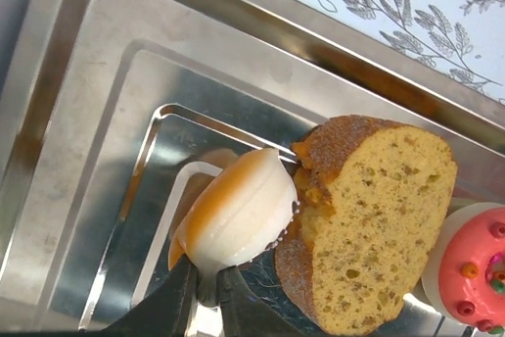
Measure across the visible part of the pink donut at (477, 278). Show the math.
Real span ≈ 6.4 cm
Edges: (477, 204), (477, 327)
Apparent span = 327 − 204 = 123 px
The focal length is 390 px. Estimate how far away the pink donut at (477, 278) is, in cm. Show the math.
Distance = focal length × real span ÷ apparent span = 390 × 6.4 ÷ 123 = 20.3 cm
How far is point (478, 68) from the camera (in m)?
0.206
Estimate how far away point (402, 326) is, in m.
0.226
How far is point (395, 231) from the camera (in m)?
0.188
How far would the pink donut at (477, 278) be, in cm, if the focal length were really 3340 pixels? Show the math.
Distance = focal length × real span ÷ apparent span = 3340 × 6.4 ÷ 123 = 173.8 cm
